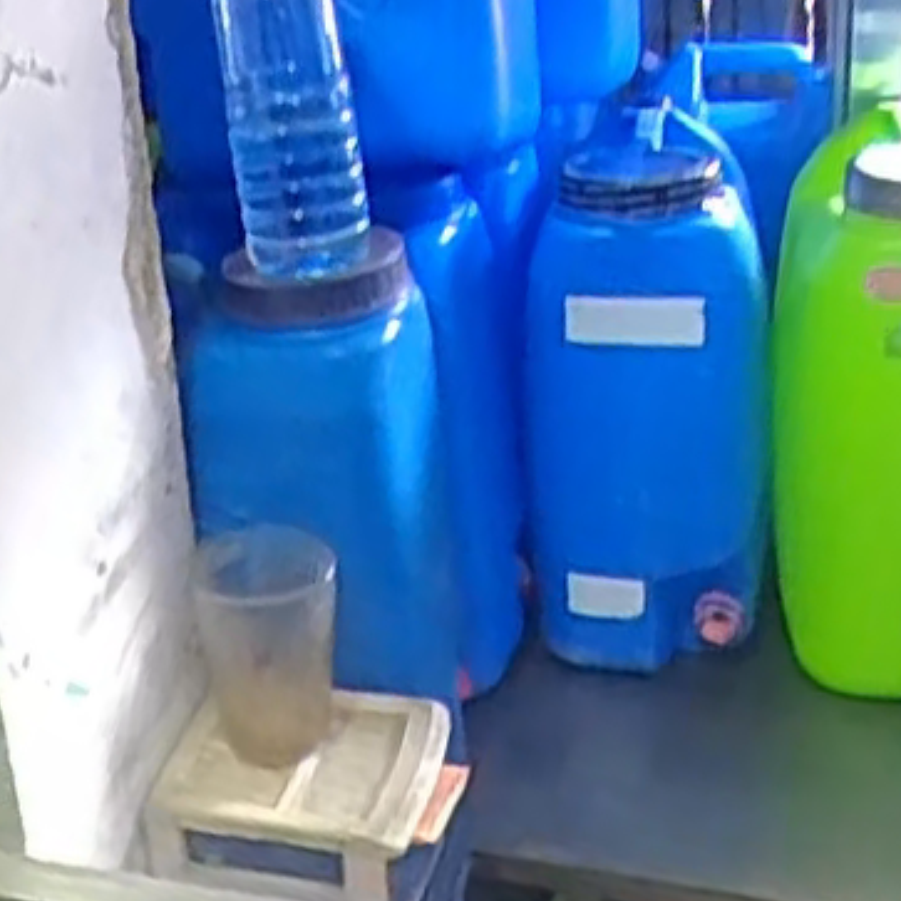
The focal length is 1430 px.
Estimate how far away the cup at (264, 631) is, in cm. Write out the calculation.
Opposite edges: (263, 523), (263, 768)
Actual size ≈ 15.4 cm
Size in the image = 768 − 523 = 245 px
Distance = focal length × actual size / size in the image = 1430 × 15.4 / 245 = 89.9 cm
